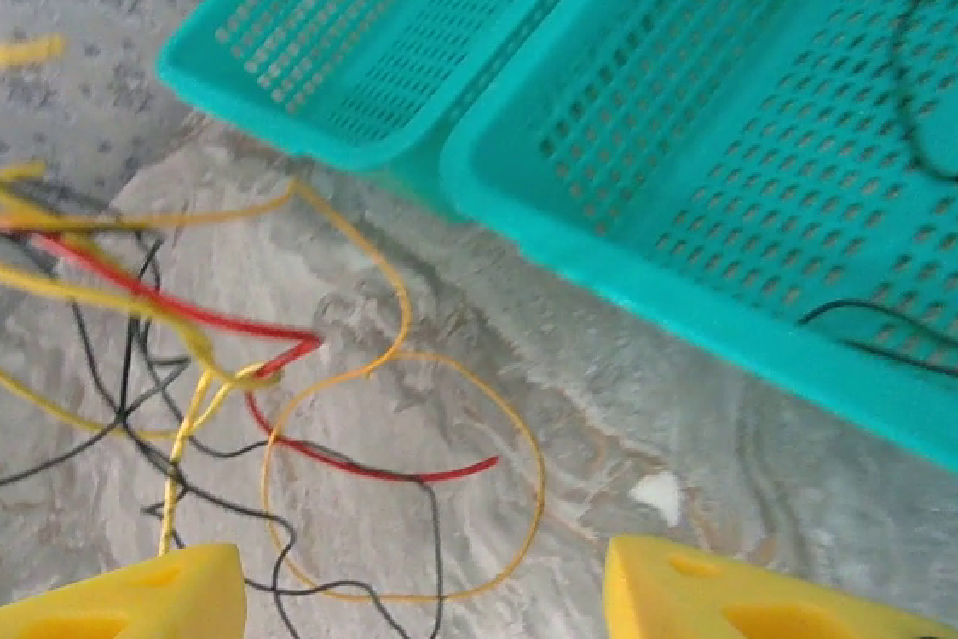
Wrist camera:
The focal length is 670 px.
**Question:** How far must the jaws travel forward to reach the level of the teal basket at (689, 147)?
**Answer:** 26.2 centimetres

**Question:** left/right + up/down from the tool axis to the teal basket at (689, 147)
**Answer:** 13.5 centimetres to the right, then 0.9 centimetres up

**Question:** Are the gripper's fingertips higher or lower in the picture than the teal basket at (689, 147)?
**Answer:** lower

